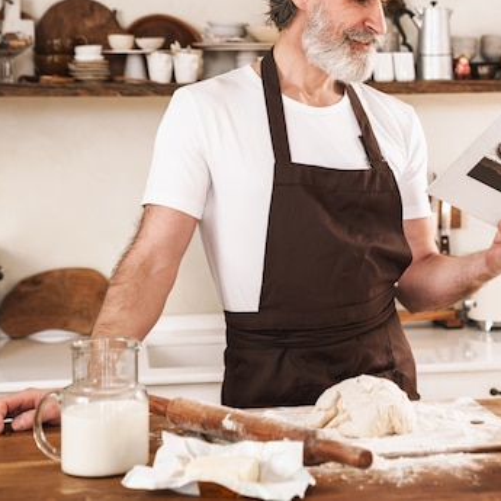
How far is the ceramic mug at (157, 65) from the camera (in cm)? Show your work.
Opposite edges: (159, 50), (159, 83)
Actual size ≈ 11.0 cm
Size in pixels = 83 − 50 = 33 px
Focal length ≈ 1180 px
Depth = focal length × actual size ÷ size in pixels = 1180 × 11.0 ÷ 33 = 393.3 cm
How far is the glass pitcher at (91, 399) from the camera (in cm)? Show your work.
Opposite edges: (90, 338), (90, 477)
Actual size ≈ 20.7 cm
Size in pixels = 477 − 338 = 139 px
Depth = focal length × actual size ÷ size in pixels = 1180 × 20.7 ÷ 139 = 175.7 cm
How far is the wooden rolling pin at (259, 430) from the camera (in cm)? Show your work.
Opposite edges: (149, 402), (371, 463)
Actual size ≈ 36.0 cm
Size in pixels = √((371 − 149)² + (463 − 402)²) = 230 px
Depth = focal length × actual size ÷ size in pixels = 1180 × 36.0 ÷ 230 = 184.7 cm
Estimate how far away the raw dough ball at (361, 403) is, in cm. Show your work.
Opposite edges: (307, 417), (415, 411)
Actual size ≈ 18.2 cm
Size in pixels = √((415 − 307)² + (417 − 411)²) = 108 px
Depth = focal length × actual size ÷ size in pixels = 1180 × 18.2 ÷ 108 = 198.9 cm
